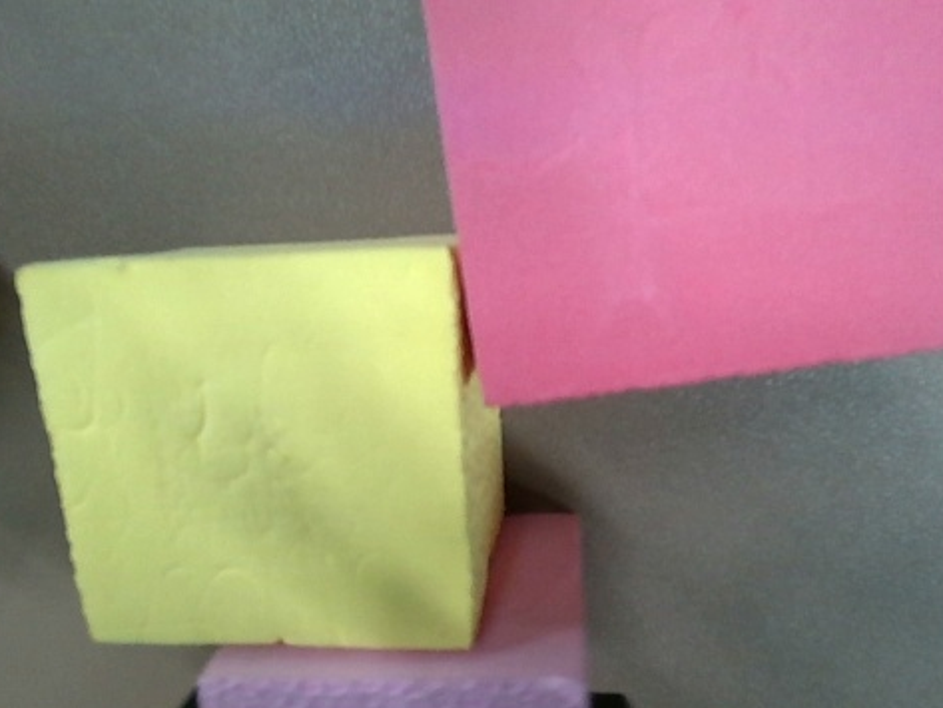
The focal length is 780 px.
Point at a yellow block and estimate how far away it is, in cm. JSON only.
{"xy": [278, 435], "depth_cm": 10.7}
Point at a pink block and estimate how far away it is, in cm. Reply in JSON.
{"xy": [702, 156], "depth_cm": 9.1}
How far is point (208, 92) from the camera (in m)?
0.152
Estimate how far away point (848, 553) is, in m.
0.164
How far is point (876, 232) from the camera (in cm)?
9.1
